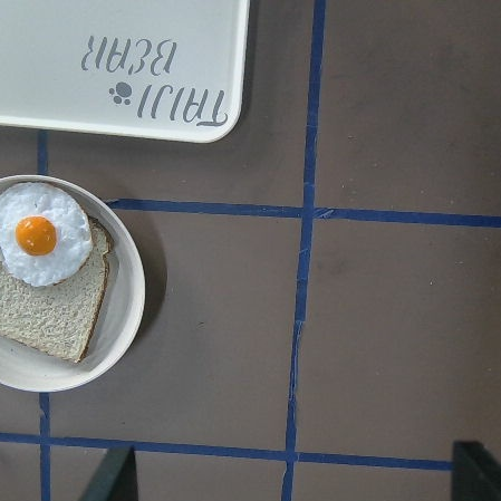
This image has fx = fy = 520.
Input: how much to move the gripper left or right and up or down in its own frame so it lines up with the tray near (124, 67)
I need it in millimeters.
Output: 126 left, 201 up
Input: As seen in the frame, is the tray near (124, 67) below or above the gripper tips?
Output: above
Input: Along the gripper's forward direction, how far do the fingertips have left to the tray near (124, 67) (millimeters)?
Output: 322
